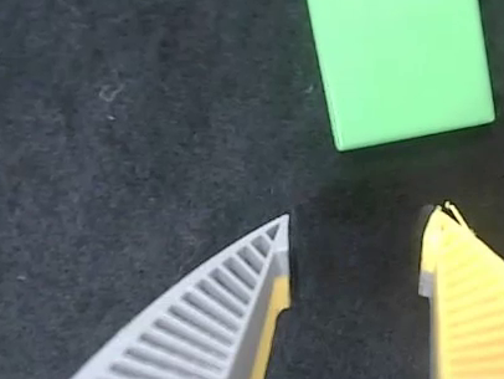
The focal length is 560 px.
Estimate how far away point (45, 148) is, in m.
0.133
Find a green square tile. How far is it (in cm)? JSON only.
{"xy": [400, 52], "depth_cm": 11.9}
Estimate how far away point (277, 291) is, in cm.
11.1
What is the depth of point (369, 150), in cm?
13.3
